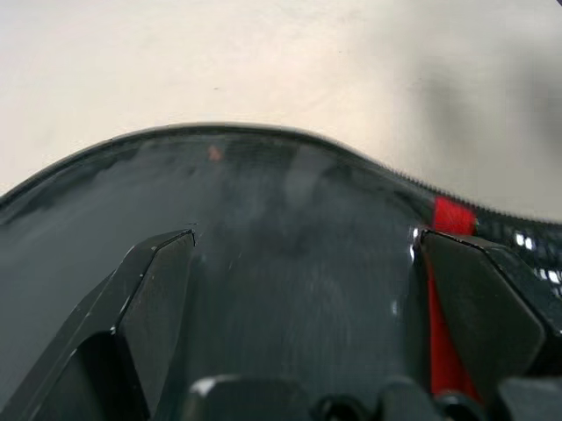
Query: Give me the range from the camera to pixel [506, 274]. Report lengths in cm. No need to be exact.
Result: 7 centimeters
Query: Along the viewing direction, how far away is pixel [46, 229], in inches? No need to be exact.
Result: 5 inches
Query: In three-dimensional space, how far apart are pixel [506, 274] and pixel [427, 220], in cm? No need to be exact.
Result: 4 centimeters
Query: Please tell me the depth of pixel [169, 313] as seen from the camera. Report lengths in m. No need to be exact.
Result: 0.08 meters
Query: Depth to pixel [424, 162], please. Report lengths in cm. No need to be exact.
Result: 14 centimeters
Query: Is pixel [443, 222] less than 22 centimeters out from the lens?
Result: yes
